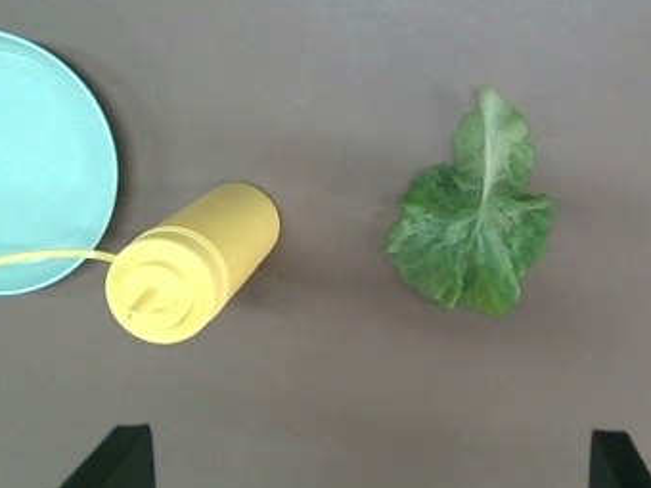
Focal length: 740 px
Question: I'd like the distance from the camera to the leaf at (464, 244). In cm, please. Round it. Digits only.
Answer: 56

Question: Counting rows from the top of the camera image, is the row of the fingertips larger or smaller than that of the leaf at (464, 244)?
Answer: larger

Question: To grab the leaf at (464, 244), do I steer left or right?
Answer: right

